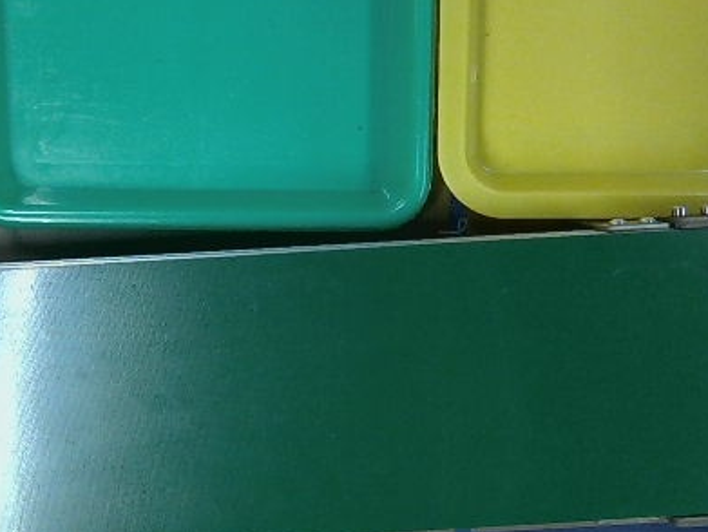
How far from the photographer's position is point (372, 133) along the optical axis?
1.544 ft

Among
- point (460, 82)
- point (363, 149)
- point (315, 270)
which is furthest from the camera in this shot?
point (363, 149)

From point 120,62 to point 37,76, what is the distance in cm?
4.6

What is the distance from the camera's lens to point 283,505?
1.400 feet

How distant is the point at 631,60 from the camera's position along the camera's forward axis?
1.541 ft

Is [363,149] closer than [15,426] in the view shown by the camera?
No

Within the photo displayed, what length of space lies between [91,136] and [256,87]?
0.10 metres

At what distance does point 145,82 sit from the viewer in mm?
463

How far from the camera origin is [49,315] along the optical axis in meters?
0.41

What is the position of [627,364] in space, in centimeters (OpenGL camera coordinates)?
(13.7, -4.9, -42.2)

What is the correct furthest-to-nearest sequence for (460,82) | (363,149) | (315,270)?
1. (363,149)
2. (460,82)
3. (315,270)

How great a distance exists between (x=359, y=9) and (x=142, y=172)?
0.15 meters

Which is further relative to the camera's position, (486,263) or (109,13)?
(109,13)

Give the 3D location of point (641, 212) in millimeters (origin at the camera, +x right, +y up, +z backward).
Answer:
(154, 28, -454)

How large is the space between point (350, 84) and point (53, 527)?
28.2 cm

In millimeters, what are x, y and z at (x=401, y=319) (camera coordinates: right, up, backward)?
(23, -27, -417)

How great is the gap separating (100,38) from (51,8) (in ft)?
0.10

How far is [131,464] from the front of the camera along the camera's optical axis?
423 millimetres

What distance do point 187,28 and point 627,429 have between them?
31.4 centimetres

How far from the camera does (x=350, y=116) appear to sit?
0.47 meters

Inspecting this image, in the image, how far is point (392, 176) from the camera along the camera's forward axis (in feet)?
1.53

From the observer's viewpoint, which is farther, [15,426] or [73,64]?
[73,64]

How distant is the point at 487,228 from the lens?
481 millimetres
